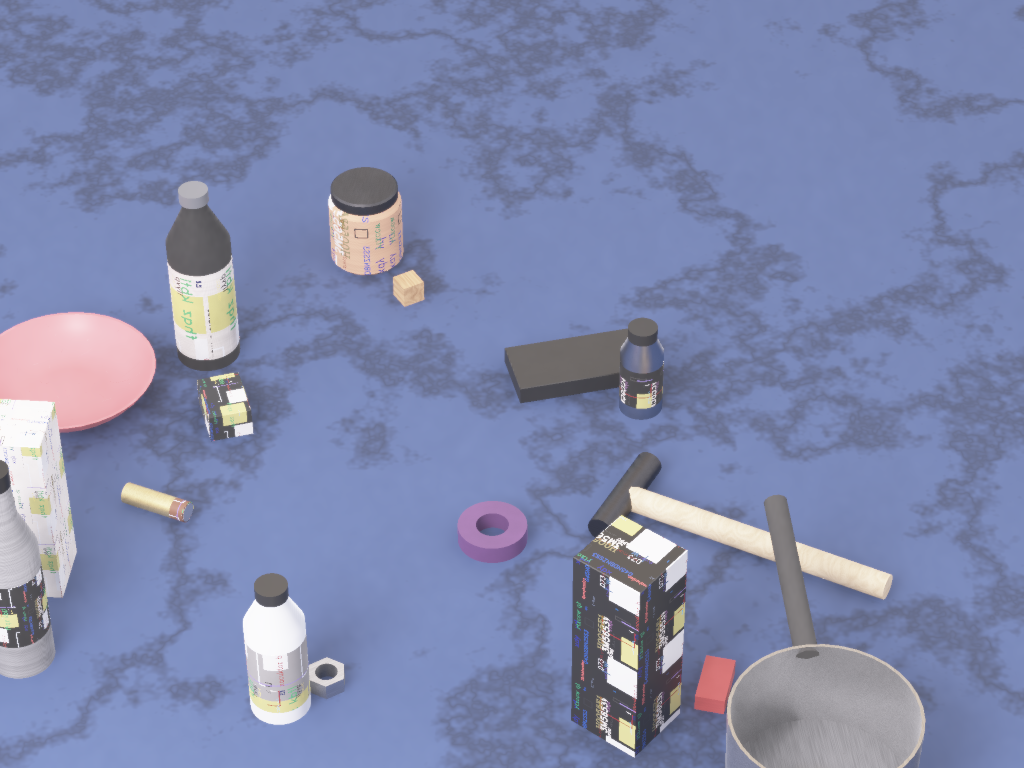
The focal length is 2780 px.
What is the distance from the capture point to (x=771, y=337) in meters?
2.93

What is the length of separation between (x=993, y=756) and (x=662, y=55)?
1155 millimetres

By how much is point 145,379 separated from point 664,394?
53.2cm

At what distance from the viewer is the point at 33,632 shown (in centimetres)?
252.5

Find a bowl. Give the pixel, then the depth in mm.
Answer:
(76, 366), 2890 mm

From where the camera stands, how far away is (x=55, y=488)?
2.58 meters

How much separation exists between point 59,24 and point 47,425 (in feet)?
3.26

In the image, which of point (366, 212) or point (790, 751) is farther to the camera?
point (366, 212)

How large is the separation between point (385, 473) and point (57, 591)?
0.35 metres

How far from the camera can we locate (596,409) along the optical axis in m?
2.84

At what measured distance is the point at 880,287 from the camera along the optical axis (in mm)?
2990

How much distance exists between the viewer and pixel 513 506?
270.1cm

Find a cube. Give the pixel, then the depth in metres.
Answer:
(408,288), 2.957 metres

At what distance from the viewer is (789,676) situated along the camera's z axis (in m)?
2.47

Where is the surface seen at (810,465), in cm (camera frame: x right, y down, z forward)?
(29.8, 8.1, 277.2)

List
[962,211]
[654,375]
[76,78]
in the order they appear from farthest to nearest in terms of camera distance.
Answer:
[76,78], [962,211], [654,375]

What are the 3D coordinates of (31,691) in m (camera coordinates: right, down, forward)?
(-0.440, 0.282, 2.542)

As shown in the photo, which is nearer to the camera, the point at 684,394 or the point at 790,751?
the point at 790,751

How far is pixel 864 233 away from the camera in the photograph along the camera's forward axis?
306.4 centimetres
